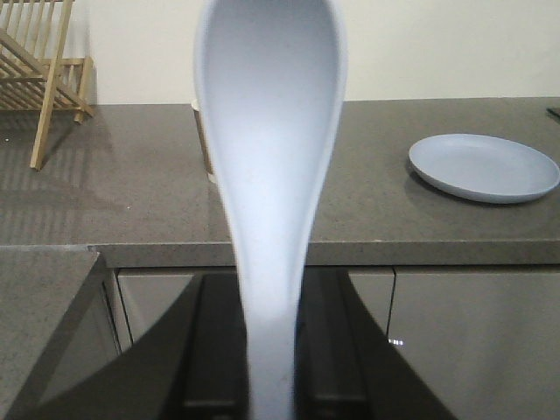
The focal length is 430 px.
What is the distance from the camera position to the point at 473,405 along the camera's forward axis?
745mm

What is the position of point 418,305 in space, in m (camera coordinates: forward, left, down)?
(0.636, -0.216, 0.165)

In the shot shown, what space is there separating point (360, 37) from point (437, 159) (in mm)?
413

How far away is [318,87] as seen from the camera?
11.4 centimetres

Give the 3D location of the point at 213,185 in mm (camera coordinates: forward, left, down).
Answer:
(721, 97, -12)

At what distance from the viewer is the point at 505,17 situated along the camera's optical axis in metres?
0.998

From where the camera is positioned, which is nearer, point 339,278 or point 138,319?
point 339,278

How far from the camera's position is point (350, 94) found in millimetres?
1088

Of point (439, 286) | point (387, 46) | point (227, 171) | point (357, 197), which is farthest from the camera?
point (387, 46)

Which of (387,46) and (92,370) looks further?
(387,46)

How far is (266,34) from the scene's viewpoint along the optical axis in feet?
0.373

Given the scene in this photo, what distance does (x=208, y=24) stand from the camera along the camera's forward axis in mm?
112

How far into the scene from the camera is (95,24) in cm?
101.7

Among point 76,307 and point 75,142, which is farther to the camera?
point 75,142

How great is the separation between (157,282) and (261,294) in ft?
1.825

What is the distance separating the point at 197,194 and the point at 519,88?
86.7cm

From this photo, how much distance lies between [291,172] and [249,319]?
0.038m

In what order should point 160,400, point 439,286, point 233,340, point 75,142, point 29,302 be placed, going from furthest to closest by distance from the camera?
point 75,142
point 439,286
point 29,302
point 233,340
point 160,400

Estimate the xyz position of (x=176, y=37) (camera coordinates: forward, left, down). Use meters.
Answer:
(1.028, 0.224, -0.371)

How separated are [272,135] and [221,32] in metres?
0.030

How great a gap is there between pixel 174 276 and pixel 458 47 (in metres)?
0.853

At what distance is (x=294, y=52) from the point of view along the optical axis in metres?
0.114

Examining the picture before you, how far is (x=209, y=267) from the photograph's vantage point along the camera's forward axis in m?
0.604
